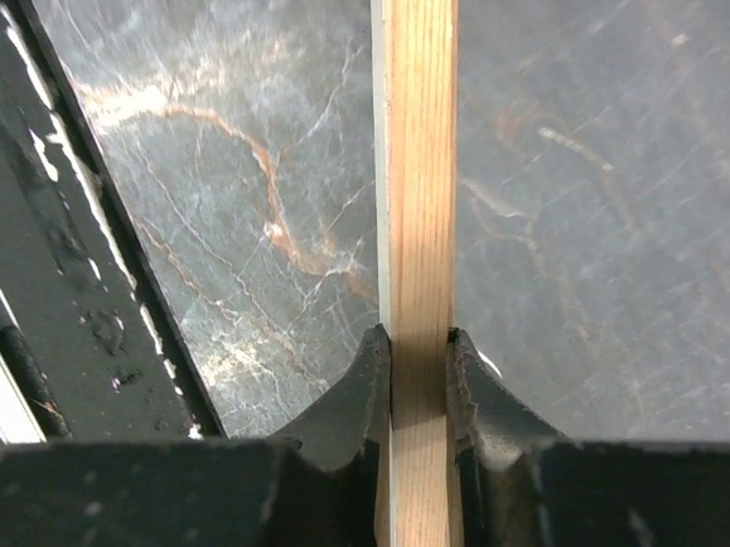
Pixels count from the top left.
Estimate depth: the spot at pixel <158, 165>. In meters, please.
=> 0.190 m from the camera.
For this image, determine the depth of the spot at pixel <214, 87>. In meters, please.
=> Its depth is about 0.188 m.
Compute the norm of the vector from the spot at pixel <308, 238> to the spot at pixel <518, 316>. In meters, please.
=> Roughly 0.086 m.
